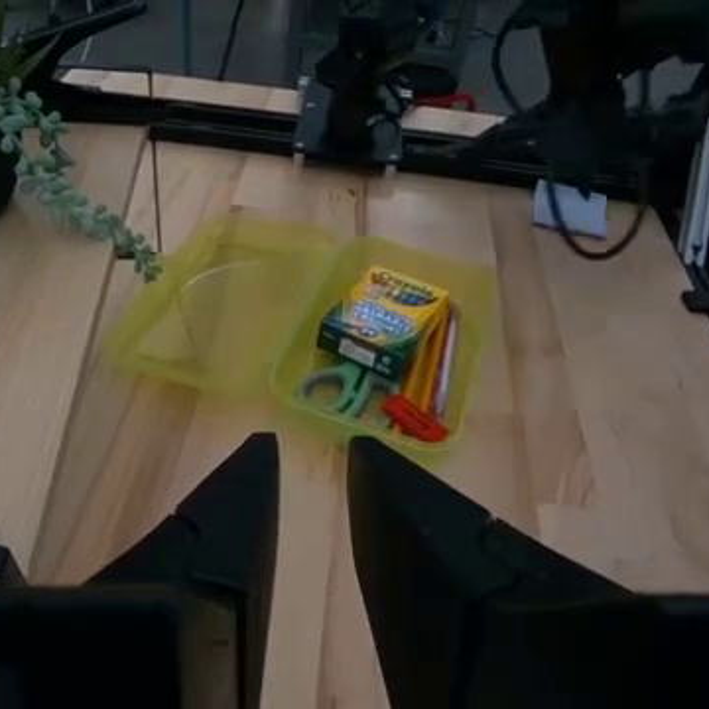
(1) Is the red eraser at <420, 424> on the left or right of the gripper as seen in the photo?
Solution: Right.
(2) State the lateral offset of the green scissors at <349, 375> with respect to the gripper tips.
Solution: 0.056 m to the right.
(3) Approach-axis distance from fingertips to the red eraser at <420, 424>, please.
Solution: 0.331 m.
